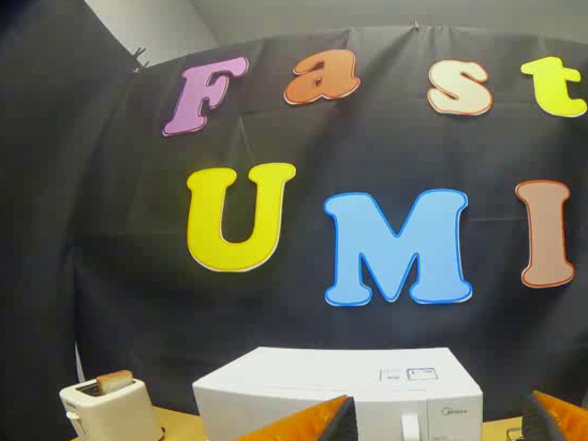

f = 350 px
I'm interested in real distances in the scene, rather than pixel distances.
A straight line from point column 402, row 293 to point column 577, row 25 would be 125.9 cm long.
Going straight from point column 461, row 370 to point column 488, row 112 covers 74.4 cm.
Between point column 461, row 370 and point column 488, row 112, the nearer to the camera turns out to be point column 461, row 370.
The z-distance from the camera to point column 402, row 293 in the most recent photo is 74.2 cm.
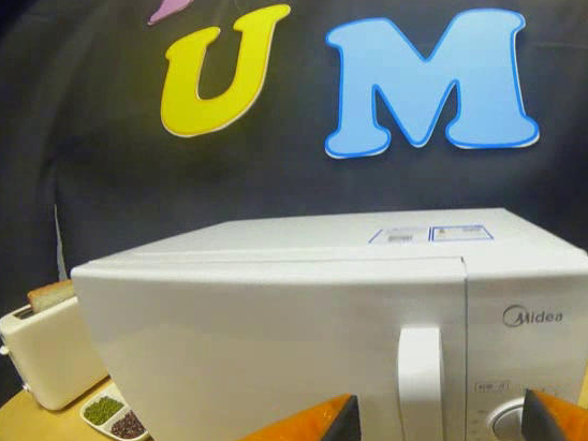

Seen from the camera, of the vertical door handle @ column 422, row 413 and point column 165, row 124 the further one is point column 165, row 124.
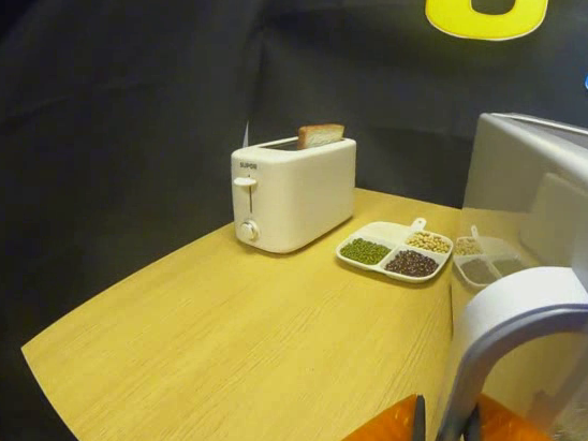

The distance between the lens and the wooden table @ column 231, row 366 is 31.2 cm.
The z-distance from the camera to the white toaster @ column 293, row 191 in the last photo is 49.5 cm.
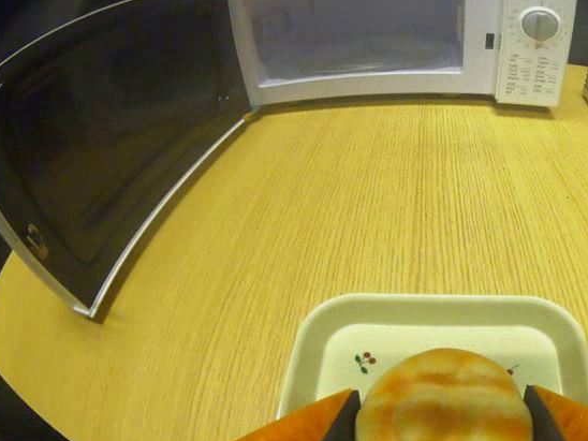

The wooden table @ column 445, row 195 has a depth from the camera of 24.4 cm.
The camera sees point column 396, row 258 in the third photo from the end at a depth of 16.4 cm.
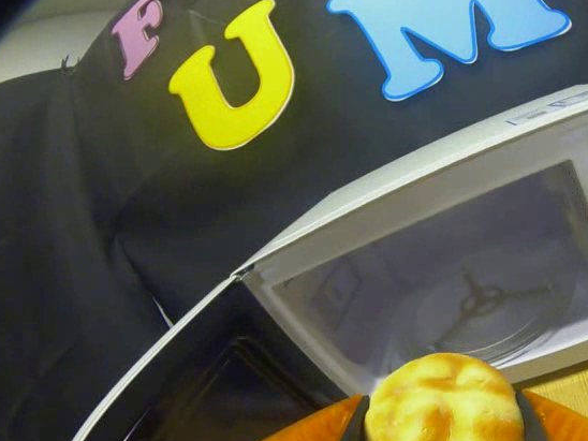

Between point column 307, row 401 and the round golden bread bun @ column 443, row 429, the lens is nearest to the round golden bread bun @ column 443, row 429.
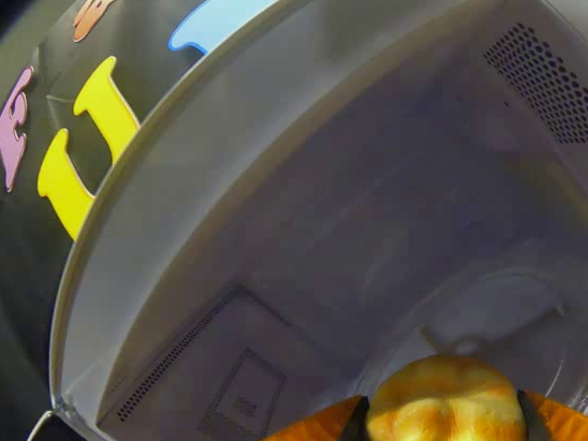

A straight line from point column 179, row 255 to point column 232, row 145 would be 3.8 cm long.
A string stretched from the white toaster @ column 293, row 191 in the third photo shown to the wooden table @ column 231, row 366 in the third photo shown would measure 27.8 cm.
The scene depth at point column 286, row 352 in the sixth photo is 32.8 cm.
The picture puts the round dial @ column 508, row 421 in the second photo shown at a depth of 13.0 cm.
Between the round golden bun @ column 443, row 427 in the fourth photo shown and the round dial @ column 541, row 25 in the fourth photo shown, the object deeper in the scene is the round dial.
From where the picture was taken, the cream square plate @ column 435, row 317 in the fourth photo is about 16.2 cm away.
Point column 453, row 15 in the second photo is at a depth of 46.4 cm.
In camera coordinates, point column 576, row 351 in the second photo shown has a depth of 11.6 cm.
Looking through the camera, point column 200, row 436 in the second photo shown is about 22.3 cm away.
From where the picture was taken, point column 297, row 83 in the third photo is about 87.2 cm away.
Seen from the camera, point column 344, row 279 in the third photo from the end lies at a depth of 21.0 cm.
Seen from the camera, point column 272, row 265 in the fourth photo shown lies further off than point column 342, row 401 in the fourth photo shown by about 11.4 cm.
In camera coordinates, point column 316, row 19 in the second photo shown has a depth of 57.7 cm.
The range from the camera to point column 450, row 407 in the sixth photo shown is 9.3 cm.
